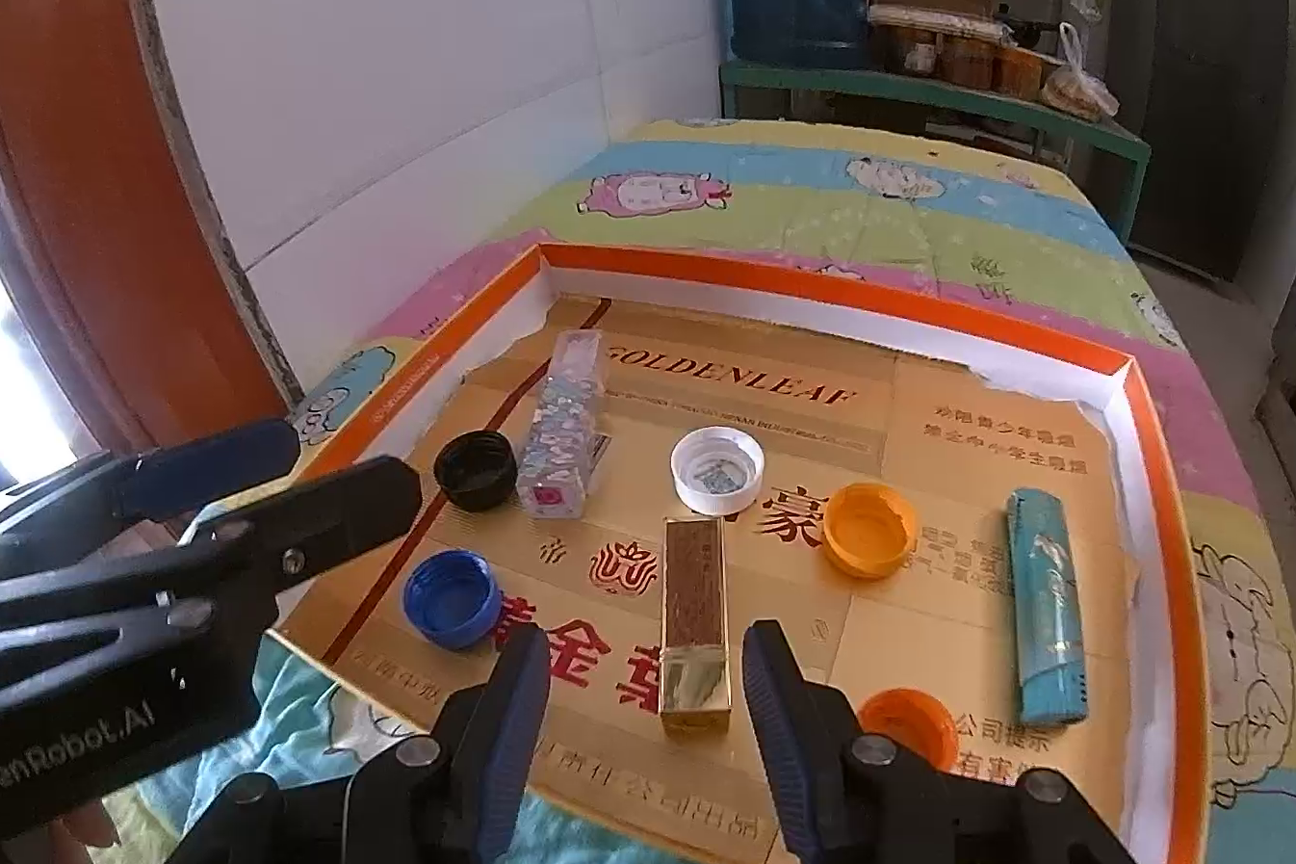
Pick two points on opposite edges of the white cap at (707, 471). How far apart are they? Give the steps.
Real span ~ 3.1 cm
Opposite edges: (671, 471), (764, 471)
Span in pixels = 764 - 671 = 93 px
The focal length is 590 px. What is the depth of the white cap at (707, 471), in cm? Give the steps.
Distance from the camera = focal length * real span / span in pixels = 590 * 3.1 / 93 = 19.7 cm
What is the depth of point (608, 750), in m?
0.15
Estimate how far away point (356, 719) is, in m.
0.16
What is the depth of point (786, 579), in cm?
17.6
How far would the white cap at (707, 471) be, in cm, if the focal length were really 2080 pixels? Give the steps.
Distance from the camera = focal length * real span / span in pixels = 2080 * 3.1 / 93 = 69.3 cm
